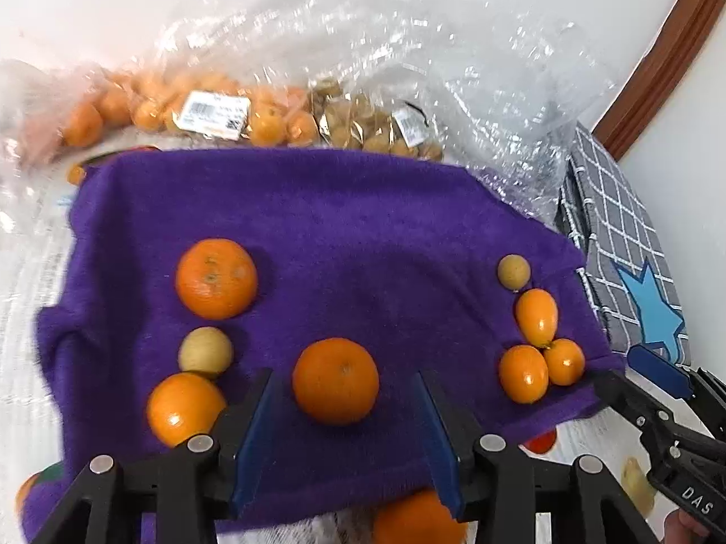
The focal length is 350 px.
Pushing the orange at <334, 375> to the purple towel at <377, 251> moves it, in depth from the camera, farther
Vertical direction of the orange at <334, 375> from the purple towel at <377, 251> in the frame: down
